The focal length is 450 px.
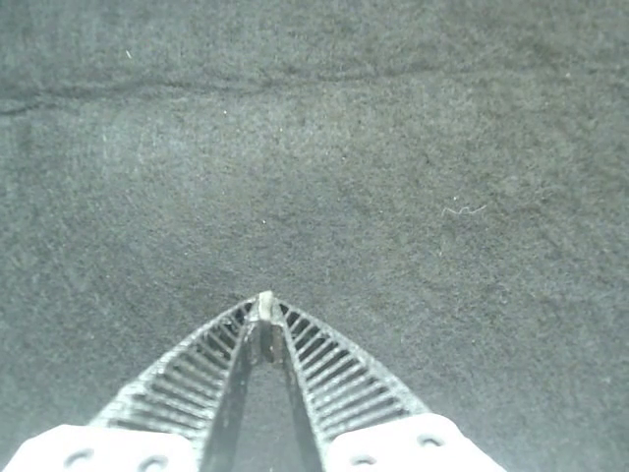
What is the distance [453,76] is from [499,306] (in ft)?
0.28

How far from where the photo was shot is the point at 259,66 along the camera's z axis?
172 mm

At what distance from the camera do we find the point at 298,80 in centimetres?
17.0

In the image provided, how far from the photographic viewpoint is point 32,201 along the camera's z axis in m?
0.17

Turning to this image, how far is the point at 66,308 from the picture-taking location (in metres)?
0.16

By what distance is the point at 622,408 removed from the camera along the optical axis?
143 mm

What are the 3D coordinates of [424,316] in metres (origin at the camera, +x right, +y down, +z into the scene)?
(0.040, 0.029, 0.151)

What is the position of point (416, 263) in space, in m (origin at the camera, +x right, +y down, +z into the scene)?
(0.038, 0.012, 0.155)

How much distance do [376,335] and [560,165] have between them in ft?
0.29

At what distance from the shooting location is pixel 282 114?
168 millimetres

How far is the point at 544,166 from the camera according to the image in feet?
0.52

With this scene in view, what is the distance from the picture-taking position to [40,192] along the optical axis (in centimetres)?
16.6

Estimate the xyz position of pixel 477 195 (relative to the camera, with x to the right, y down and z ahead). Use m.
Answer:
(0.060, -0.012, 0.158)

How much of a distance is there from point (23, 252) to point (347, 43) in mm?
143

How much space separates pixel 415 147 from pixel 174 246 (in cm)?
9.4

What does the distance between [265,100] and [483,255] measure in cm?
9.7

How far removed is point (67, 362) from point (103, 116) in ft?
0.29

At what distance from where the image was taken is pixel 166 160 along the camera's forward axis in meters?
0.17
